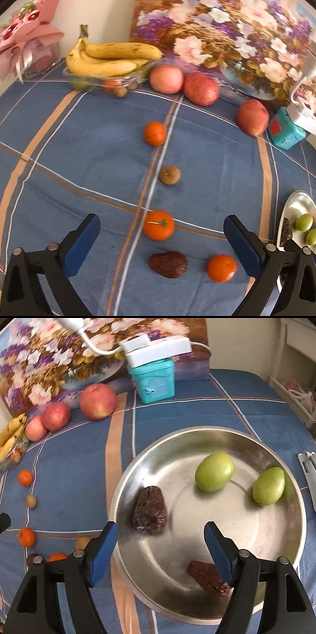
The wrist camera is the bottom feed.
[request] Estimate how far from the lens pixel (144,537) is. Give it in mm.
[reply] 160 millimetres
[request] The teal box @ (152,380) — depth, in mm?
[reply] 230 millimetres
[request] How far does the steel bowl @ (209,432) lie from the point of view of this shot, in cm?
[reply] 18.4 centimetres
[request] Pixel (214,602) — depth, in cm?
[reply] 10.6 centimetres
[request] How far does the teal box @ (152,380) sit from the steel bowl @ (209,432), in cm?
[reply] 14.7 centimetres
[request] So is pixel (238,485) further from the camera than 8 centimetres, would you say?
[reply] Yes
